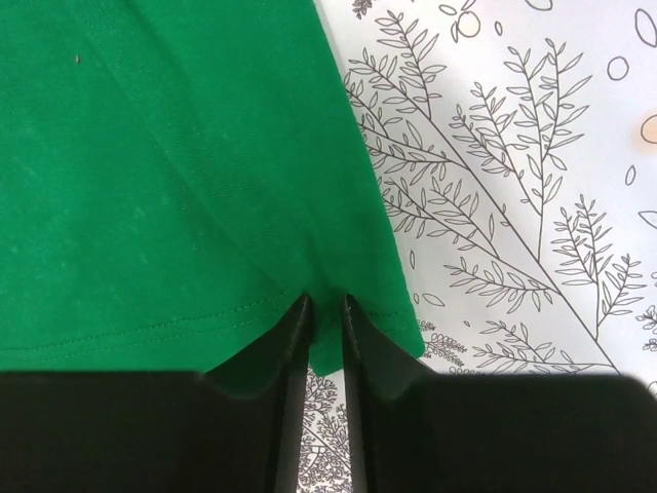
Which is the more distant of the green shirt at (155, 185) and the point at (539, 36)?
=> green shirt at (155, 185)
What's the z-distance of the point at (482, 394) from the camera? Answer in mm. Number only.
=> 33
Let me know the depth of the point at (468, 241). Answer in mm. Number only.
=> 140
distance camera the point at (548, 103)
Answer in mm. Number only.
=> 121
